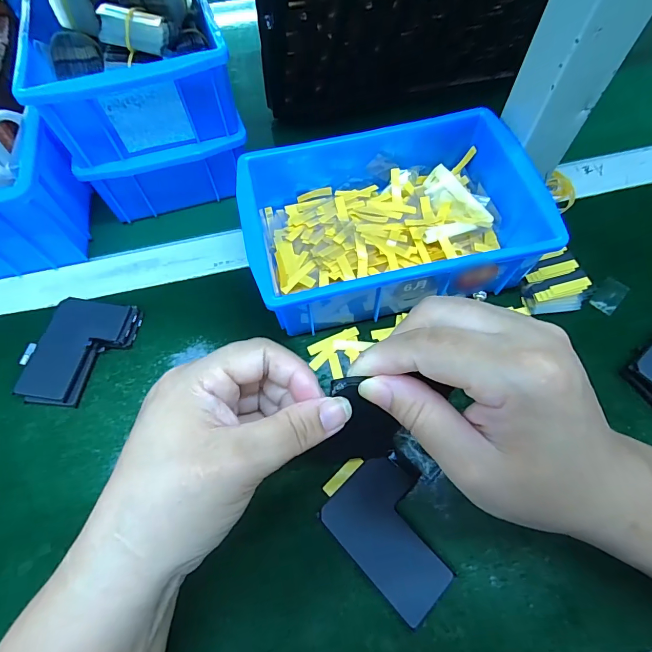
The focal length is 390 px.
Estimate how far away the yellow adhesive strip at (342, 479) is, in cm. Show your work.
Endpoints: (359, 458), (325, 493)
Physical size ≈ 3.0 cm
Size in pixels = √((359 - 325)² + (493 - 458)²) = 49 px
Distance from the camera = focal length · physical size / size in pixels = 390 · 3.0 / 49 = 23.9 cm
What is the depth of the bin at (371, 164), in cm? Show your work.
Endpoints: (245, 249), (545, 184)
Physical size ≈ 23.2 cm
Size in pixels = √((545 - 245)² + (249 - 184)²) = 307 px
Distance from the camera = focal length · physical size / size in pixels = 390 · 23.2 / 307 = 29.5 cm
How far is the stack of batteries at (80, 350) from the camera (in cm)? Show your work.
Endpoints: (107, 302), (49, 404)
Physical size ≈ 8.5 cm
Size in pixels = √((107 - 49)² + (404 - 302)²) = 117 px
Distance from the camera = focal length · physical size / size in pixels = 390 · 8.5 / 117 = 28.3 cm
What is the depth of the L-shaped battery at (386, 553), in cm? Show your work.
Endpoints: (348, 478), (443, 592)
Physical size ≈ 8.7 cm
Size in pixels = √((443 - 348)² + (592 - 478)²) = 148 px
Distance from the camera = focal length · physical size / size in pixels = 390 · 8.7 / 148 = 22.9 cm
